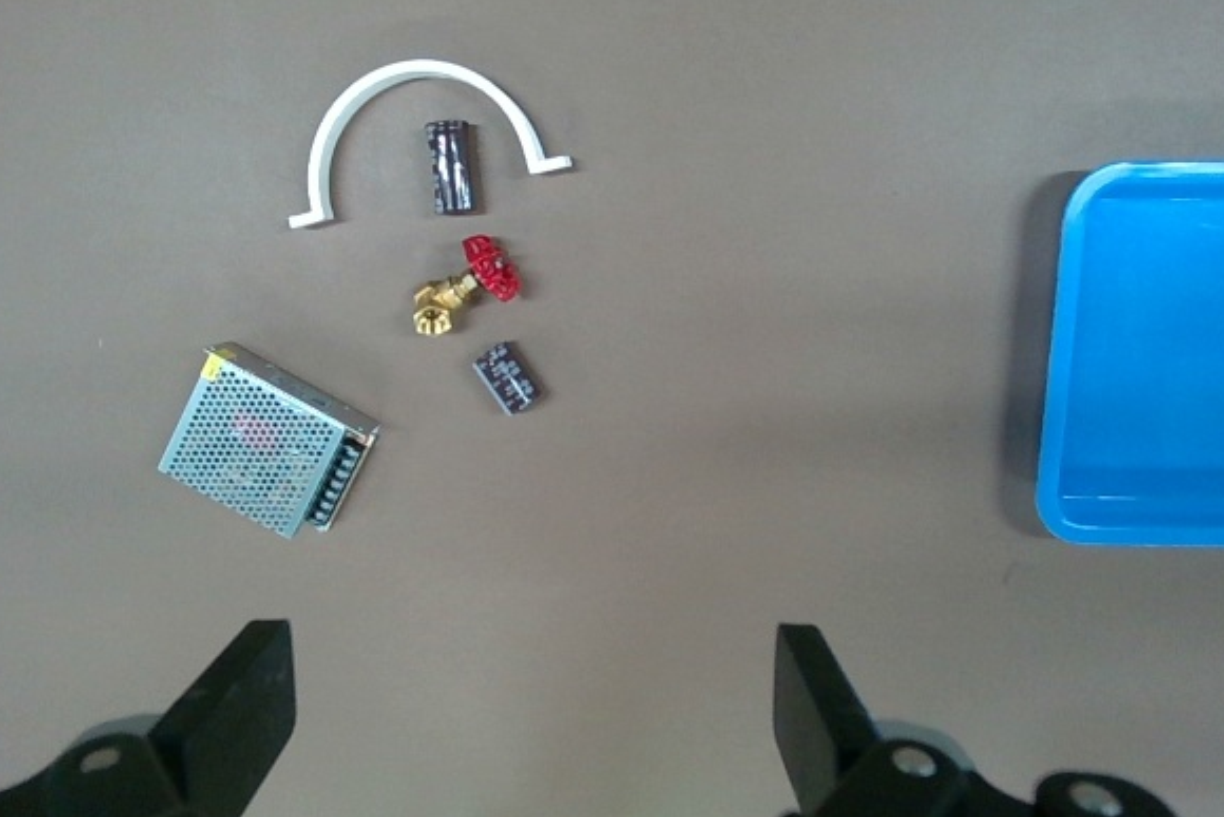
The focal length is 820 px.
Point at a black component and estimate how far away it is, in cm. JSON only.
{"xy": [448, 138], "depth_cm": 55.4}
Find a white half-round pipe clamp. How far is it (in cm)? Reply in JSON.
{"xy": [393, 74], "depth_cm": 55.2}
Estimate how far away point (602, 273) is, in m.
0.587
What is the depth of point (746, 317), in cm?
58.9
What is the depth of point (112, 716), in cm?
66.9
